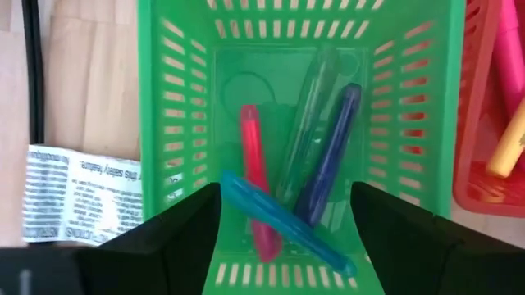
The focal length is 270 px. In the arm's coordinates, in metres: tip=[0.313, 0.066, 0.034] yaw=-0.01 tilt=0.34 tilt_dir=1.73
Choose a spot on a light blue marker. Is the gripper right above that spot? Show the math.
Light blue marker: at (283, 223)
Where the gripper would land: (287, 182)
Error right in the picture ≈ -0.003 m
Error up in the picture ≈ -0.018 m
Picture right, in the arm's axes = (cos(yaw), sin(yaw)) = (cos(-0.01), sin(-0.01)) = (1.000, -0.010)
Picture up, in the arm's axes = (-sin(yaw), cos(yaw)) = (0.010, 1.000)
Move = error right * picture right + error up * picture up = -0.003 * (1.000, -0.010) + (-0.018) * (0.010, 1.000) = (-0.003, -0.018) m
Goal = tip + move = (0.313, 0.066) + (-0.003, -0.018) = (0.310, 0.048) m
Length of the move = sqrt((-0.003)^2 + (-0.018)^2) = 0.018 m
Lined up (within 0.02 m)? 0.018 < 0.02, so yes
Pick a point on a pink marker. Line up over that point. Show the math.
Pink marker: at (253, 156)
Where the gripper would land: (287, 182)
Error right in the picture ≈ -0.019 m
Error up in the picture ≈ 0.016 m
Picture right, in the arm's axes = (cos(yaw), sin(yaw)) = (cos(-0.01), sin(-0.01)) = (1.000, -0.010)
Picture up, in the arm's axes = (-sin(yaw), cos(yaw)) = (0.010, 1.000)
Move = error right * picture right + error up * picture up = -0.019 * (1.000, -0.010) + 0.016 * (0.010, 1.000) = (-0.019, 0.016) m
Goal = tip + move = (0.313, 0.066) + (-0.019, 0.016) = (0.294, 0.082) m
Length of the move = sqrt((-0.019)^2 + 0.016^2) = 0.025 m
Lined up before moving (within 0.02 m)? 0.025 >= 0.02, so no
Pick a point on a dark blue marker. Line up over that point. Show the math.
Dark blue marker: at (335, 147)
Where the gripper would land: (287, 182)
Error right in the picture ≈ 0.025 m
Error up in the picture ≈ 0.020 m
Picture right, in the arm's axes = (cos(yaw), sin(yaw)) = (cos(-0.01), sin(-0.01)) = (1.000, -0.010)
Picture up, in the arm's axes = (-sin(yaw), cos(yaw)) = (0.010, 1.000)
Move = error right * picture right + error up * picture up = 0.025 * (1.000, -0.010) + 0.020 * (0.010, 1.000) = (0.025, 0.020) m
Goal = tip + move = (0.313, 0.066) + (0.025, 0.020) = (0.338, 0.086) m
Length of the move = sqrt(0.025^2 + 0.020^2) = 0.032 m
Lined up before moving (within 0.02 m)? 0.032 >= 0.02, so no
